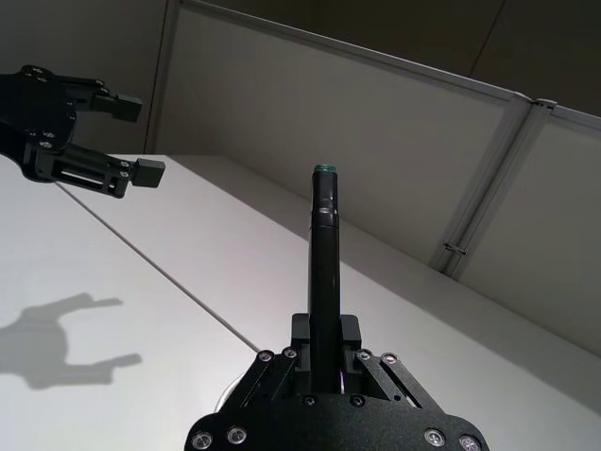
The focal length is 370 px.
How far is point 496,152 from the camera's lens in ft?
2.313

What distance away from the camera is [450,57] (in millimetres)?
2022

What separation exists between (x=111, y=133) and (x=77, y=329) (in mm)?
1369

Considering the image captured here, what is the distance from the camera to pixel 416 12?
6.745ft

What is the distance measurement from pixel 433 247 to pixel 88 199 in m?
0.672

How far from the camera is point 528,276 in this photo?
28.19 inches

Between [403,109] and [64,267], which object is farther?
[403,109]

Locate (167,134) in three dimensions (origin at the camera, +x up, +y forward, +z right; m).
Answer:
(0.293, 1.196, -0.428)

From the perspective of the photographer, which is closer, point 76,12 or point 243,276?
point 243,276

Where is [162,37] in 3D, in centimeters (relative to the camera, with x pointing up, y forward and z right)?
(75.9, 148.9, -55.8)

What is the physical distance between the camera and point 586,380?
23.09 inches

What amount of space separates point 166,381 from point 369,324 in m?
0.293

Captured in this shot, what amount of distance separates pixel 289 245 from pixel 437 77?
44.5cm

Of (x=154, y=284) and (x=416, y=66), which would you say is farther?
(x=416, y=66)

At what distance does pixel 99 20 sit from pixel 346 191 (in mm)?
1094

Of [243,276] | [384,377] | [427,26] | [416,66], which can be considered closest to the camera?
[384,377]

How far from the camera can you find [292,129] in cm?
93.5

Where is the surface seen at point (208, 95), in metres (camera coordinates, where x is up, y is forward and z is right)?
(0.374, 1.062, -0.264)

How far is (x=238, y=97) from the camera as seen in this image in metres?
1.004

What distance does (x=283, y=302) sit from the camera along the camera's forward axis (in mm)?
515

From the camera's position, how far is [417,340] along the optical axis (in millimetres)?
536

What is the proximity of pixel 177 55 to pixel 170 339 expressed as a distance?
96.9 centimetres

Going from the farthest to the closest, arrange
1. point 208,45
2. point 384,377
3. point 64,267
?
1. point 208,45
2. point 64,267
3. point 384,377
